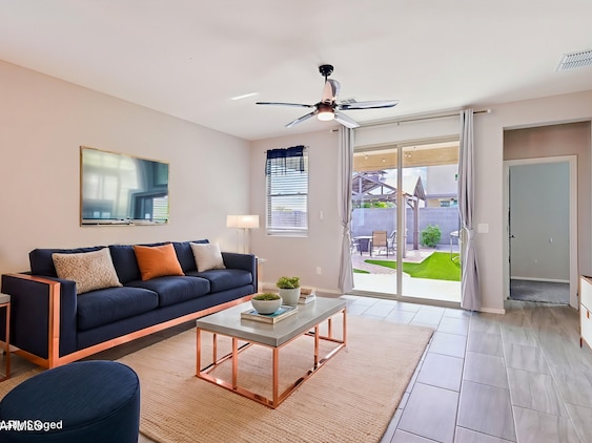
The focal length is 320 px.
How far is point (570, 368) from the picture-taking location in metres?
2.60

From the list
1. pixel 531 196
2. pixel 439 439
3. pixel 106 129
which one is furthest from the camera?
pixel 531 196

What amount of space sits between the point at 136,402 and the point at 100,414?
203mm

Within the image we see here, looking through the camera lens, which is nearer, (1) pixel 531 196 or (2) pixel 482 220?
(2) pixel 482 220

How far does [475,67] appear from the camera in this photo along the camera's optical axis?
10.2 feet

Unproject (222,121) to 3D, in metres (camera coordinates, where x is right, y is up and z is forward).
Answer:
(-1.10, 1.51, 4.89)

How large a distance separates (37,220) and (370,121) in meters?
4.32

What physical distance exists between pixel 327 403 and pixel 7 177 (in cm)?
341

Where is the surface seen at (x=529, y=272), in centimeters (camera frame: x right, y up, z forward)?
(434, -95, 590)

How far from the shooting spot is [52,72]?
324 centimetres

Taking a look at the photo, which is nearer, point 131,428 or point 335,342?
point 131,428

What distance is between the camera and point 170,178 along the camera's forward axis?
4611 mm

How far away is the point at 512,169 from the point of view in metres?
5.76

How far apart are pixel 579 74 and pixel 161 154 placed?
4.93m

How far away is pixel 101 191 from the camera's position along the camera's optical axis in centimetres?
377

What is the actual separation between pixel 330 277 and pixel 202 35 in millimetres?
3910

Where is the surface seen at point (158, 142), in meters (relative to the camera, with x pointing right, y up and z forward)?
(-1.87, 1.08, 4.43)

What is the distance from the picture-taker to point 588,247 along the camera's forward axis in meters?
4.25

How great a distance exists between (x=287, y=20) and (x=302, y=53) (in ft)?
1.57

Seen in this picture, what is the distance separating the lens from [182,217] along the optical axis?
15.7ft

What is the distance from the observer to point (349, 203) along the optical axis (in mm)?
5096

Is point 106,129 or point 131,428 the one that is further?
point 106,129

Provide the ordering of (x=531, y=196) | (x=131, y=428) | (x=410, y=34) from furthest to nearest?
1. (x=531, y=196)
2. (x=410, y=34)
3. (x=131, y=428)
